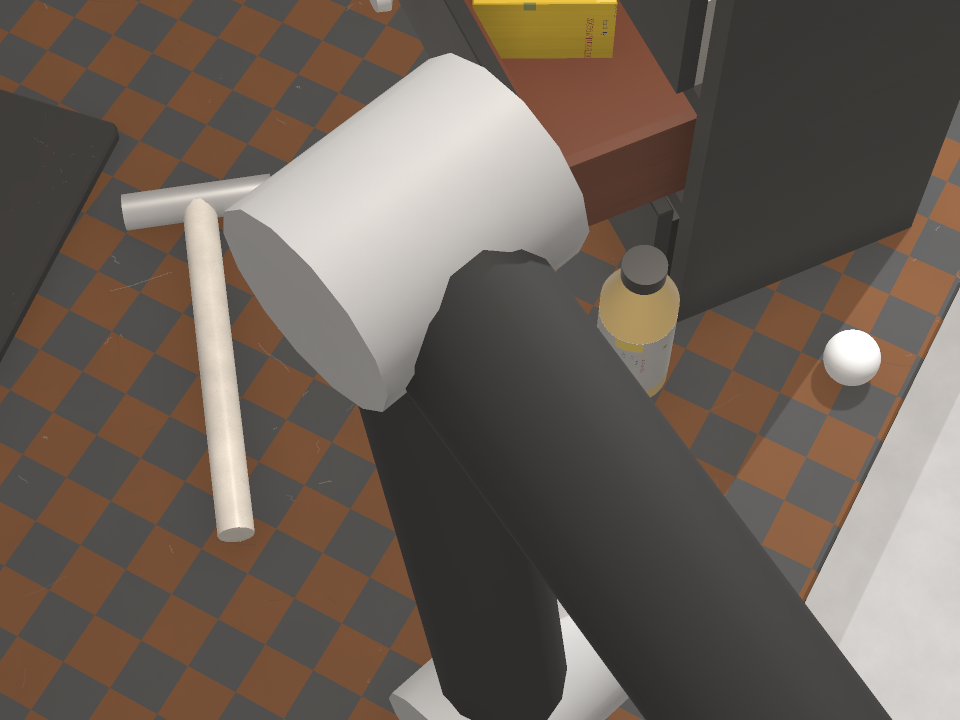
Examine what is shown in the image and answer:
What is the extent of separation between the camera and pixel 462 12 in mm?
1176

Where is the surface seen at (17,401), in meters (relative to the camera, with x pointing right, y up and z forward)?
(-0.328, -0.029, 1.313)

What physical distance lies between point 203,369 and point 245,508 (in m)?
0.112

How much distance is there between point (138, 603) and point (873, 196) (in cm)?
58.0

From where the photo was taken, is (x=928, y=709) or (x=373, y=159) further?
(x=928, y=709)

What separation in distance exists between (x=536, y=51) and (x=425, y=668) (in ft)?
1.451

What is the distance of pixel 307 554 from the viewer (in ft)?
4.126

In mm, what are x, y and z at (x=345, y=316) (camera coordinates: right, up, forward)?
(-48, 15, 659)

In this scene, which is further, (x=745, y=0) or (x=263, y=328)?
(x=263, y=328)

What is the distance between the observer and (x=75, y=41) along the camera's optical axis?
4.785 feet

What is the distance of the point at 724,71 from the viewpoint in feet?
3.515

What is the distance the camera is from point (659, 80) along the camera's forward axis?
1269 mm

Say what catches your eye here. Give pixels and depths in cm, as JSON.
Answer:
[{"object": "ball", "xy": [852, 357], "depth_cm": 128.3}, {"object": "bottle", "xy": [641, 315], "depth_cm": 121.0}]

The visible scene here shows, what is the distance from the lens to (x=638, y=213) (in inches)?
50.51

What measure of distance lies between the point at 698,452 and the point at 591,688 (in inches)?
10.84

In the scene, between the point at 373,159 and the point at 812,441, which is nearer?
the point at 373,159

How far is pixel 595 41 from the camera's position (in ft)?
4.135

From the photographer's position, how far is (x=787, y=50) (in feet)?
3.550
